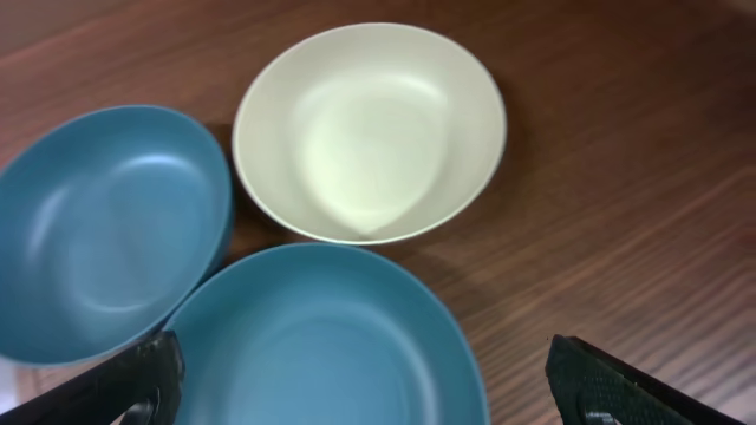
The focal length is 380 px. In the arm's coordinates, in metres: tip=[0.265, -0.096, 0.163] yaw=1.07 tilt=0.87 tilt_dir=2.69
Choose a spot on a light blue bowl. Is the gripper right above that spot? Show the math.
Light blue bowl: pixel (116, 188)
Where the gripper would land: (390, 375)
Gap right in the image ≈ -0.238 m
Gap up in the image ≈ 0.147 m
Image right, in the arm's axes = (cos(yaw), sin(yaw)) = (cos(1.07), sin(1.07)) = (0.480, 0.877)
Image up, in the arm's axes = (-sin(yaw), cos(yaw)) = (-0.877, 0.480)
Move = gap right × image right + gap up × image up = -0.238 × (0.480, 0.877) + 0.147 × (-0.877, 0.480) = (-0.243, -0.138) m
Goal = tip + move = (0.265, -0.096) + (-0.243, -0.138) = (0.022, -0.234) m
Distance to move = √((-0.243)² + (-0.138)²) = 0.279 m
Lined up (within 0.02 m)? 0.279 ≥ 0.02, so no
